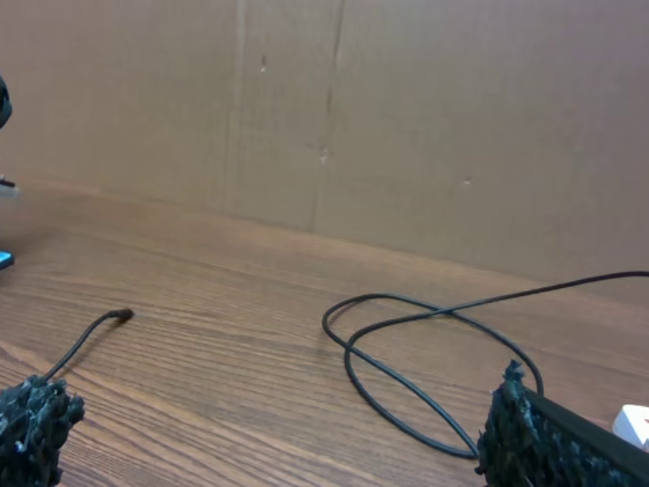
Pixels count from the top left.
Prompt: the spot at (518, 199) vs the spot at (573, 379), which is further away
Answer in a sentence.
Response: The spot at (518, 199) lies farther out.

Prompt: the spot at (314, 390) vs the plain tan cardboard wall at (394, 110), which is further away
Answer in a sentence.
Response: The plain tan cardboard wall at (394, 110) lies farther out.

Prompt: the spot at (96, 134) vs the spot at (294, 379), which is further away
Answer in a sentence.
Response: The spot at (96, 134) lies farther out.

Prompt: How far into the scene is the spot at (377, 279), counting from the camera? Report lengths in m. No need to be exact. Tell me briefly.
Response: Maybe 0.55 metres.

